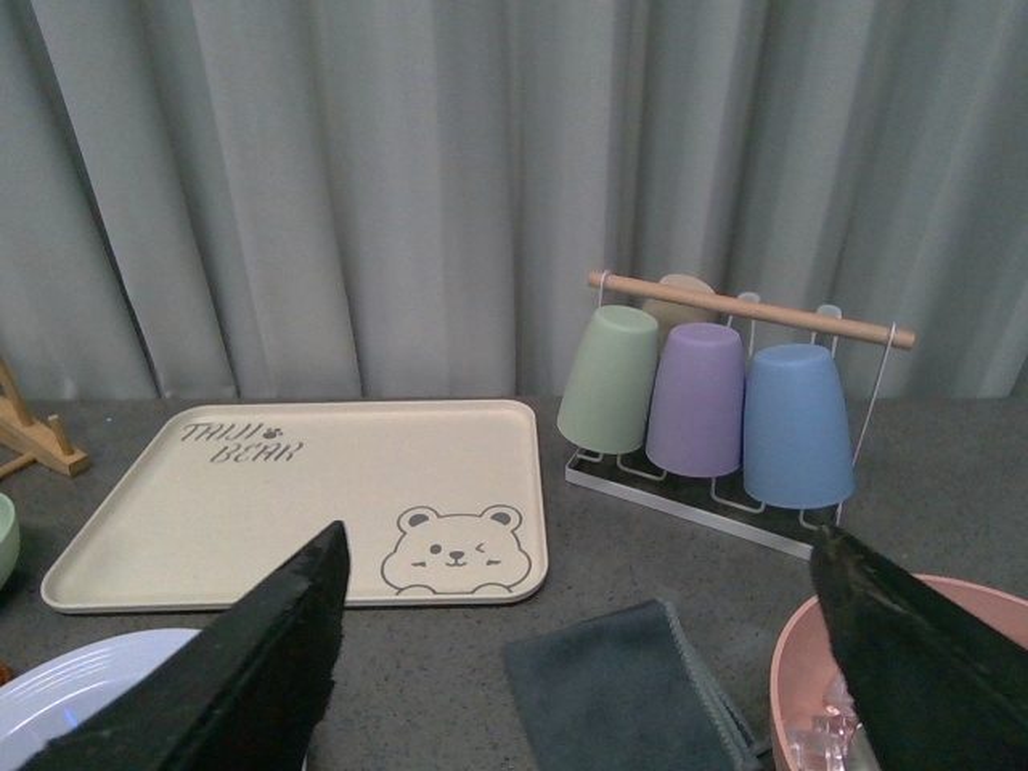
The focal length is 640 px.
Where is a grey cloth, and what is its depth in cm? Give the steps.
Position in the image: (619, 688)
Edge pixels: (527, 739), (717, 681)
Size in the image = √((717 − 527)² + (739 − 681)²) = 199 px
True size ≈ 12.4 cm
Depth = focal length × true size ÷ size in the image = 640 × 12.4 ÷ 199 = 39.9 cm
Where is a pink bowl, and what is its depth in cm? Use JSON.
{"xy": [803, 675], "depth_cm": 34.5}
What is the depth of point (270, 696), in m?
0.075
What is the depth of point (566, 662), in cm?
41.2
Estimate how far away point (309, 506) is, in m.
0.558
